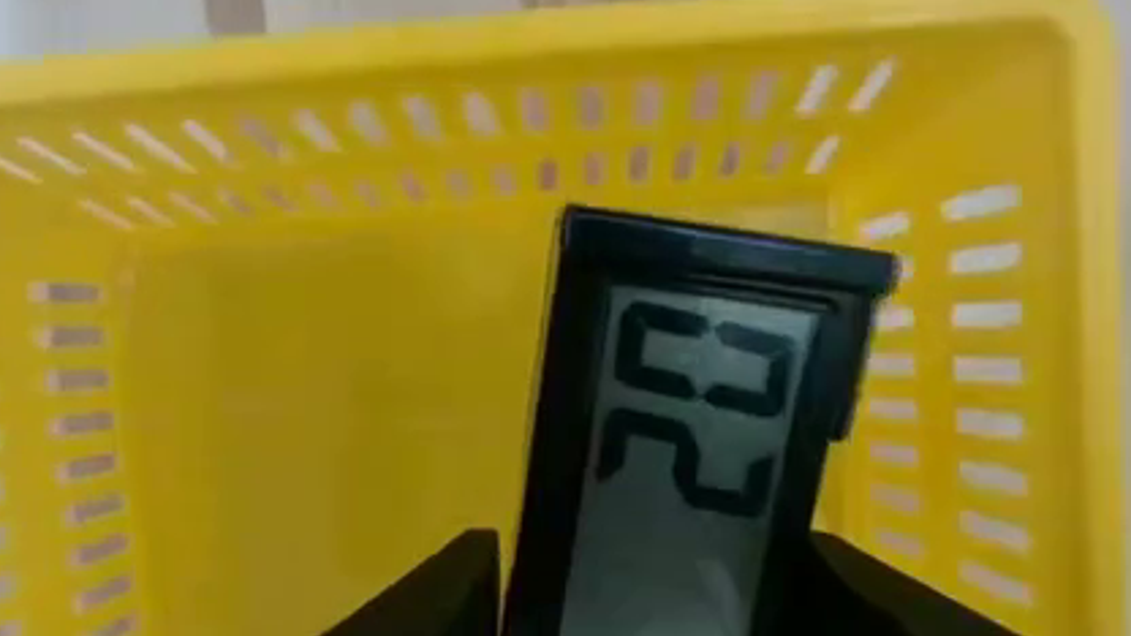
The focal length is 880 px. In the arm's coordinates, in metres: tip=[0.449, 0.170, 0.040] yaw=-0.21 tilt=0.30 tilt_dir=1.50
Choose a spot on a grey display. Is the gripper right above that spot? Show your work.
Grey display: pixel (702, 354)
Where the gripper would land: (654, 569)
Gap right in the image: about 0.004 m
Gap up in the image: about 0.026 m
Image right, in the arm's axes = (cos(yaw), sin(yaw)) = (cos(-0.21), sin(-0.21)) = (0.978, -0.208)
Image up, in the arm's axes = (-sin(yaw), cos(yaw)) = (0.208, 0.978)
Move = gap right * image right + gap up * image up = 0.004 * (0.978, -0.208) + 0.026 * (0.208, 0.978) = (0.009, 0.025) m
Goal = tip + move = (0.449, 0.170) + (0.009, 0.025) = (0.458, 0.195) m
Distance to move = sqrt(0.009^2 + 0.025^2) = 0.027 m
Lined up (within 0.02 m)? 0.027 >= 0.02, so no
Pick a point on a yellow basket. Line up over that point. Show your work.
Yellow basket: pixel (150, 275)
Where the gripper would land: (654, 569)
Gap right in the image: about -0.084 m
Gap up in the image: about 0.041 m
Image right, in the arm's axes = (cos(yaw), sin(yaw)) = (cos(-0.21), sin(-0.21)) = (0.978, -0.208)
Image up, in the arm's axes = (-sin(yaw), cos(yaw)) = (0.208, 0.978)
Move = gap right * image right + gap up * image up = -0.084 * (0.978, -0.208) + 0.041 * (0.208, 0.978) = (-0.074, 0.058) m
Goal = tip + move = (0.449, 0.170) + (-0.074, 0.058) = (0.375, 0.228) m
Distance to move = sqrt((-0.074)^2 + 0.058^2) = 0.094 m
Lined up before moving (within 0.02 m)? 0.094 >= 0.02, so no
